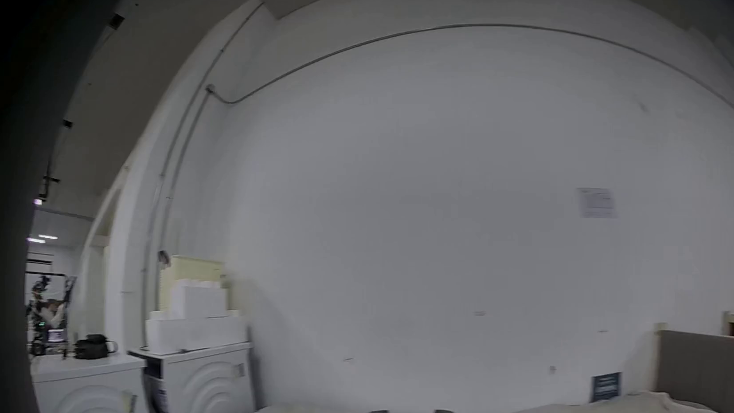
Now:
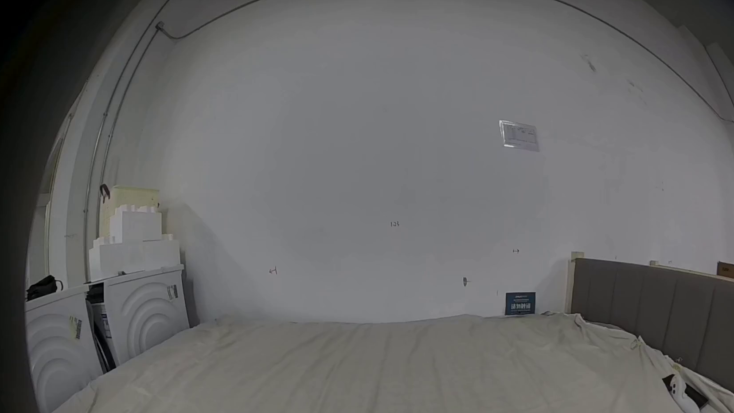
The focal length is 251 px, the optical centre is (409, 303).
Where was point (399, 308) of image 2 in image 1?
[484, 402]
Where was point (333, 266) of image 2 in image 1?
[414, 359]
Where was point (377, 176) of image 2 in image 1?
[457, 261]
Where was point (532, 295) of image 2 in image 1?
[618, 376]
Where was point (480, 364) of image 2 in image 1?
out of view
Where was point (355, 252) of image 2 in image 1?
[437, 344]
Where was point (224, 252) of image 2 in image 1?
[294, 335]
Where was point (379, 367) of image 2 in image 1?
out of view
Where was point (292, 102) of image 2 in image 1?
[357, 178]
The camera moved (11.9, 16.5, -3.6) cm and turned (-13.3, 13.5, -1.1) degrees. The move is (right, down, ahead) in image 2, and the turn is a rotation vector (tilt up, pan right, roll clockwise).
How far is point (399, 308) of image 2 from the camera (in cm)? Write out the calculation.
In image 1: (484, 402)
Lens distortion: too large to triangulate
Depth ≈ 122.3 cm
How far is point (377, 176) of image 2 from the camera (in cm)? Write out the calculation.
In image 1: (457, 261)
Lens distortion: too large to triangulate
Depth ≈ 109.4 cm
